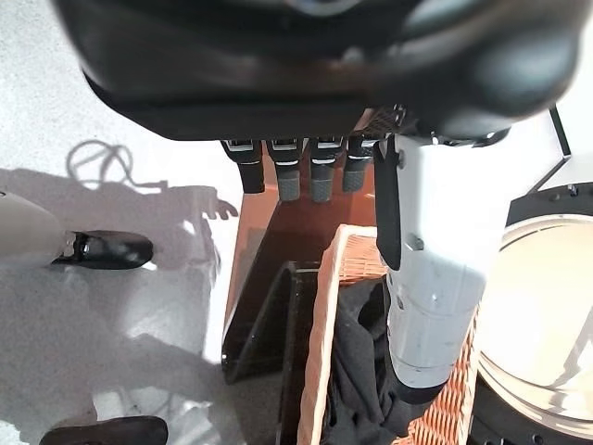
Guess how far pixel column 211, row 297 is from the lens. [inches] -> About 21.7 inches.
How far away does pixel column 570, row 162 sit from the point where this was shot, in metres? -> About 1.234 metres.
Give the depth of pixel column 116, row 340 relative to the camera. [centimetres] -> About 47.9 centimetres.
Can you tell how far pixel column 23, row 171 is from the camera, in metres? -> About 0.448 metres.
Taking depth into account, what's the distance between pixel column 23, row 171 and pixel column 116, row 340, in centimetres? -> About 29.4 centimetres.
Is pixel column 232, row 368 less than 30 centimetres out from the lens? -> No.
